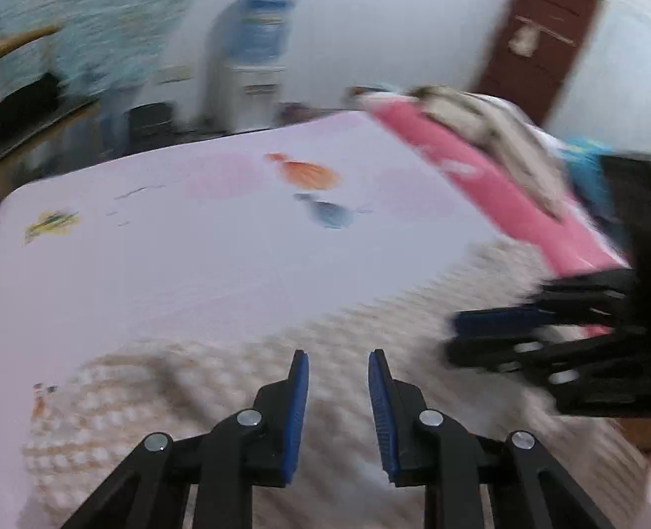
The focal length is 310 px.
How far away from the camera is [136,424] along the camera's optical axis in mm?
111

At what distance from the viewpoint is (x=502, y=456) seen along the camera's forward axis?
57 millimetres

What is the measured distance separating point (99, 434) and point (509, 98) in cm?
278.4

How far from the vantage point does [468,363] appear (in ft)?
0.453

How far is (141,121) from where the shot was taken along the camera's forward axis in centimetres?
99.8

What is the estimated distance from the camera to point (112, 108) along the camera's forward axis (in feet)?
3.222

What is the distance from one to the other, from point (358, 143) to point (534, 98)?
7.631 feet

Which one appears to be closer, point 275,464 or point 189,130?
point 275,464

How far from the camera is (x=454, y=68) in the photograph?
190.7 centimetres

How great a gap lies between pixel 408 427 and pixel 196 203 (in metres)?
0.269

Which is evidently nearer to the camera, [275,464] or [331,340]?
[275,464]

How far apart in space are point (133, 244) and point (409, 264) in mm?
245

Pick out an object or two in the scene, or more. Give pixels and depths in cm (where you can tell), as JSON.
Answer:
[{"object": "pale pink sheet", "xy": [183, 251], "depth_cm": 23.1}, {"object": "water dispenser", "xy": [253, 52]}, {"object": "pink garment", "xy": [482, 186], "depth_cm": 37.9}, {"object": "brown door", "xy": [541, 37]}, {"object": "beige-and-white checked garment", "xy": [312, 425], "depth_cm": 13.1}]

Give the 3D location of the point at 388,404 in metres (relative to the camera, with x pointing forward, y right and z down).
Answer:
(0.083, 0.019, 0.041)

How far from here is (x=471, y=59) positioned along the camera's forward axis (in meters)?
1.918

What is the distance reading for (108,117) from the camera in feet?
3.202

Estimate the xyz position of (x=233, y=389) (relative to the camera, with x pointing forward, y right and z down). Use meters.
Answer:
(0.132, -0.044, 0.058)

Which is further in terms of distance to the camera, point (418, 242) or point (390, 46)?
point (390, 46)
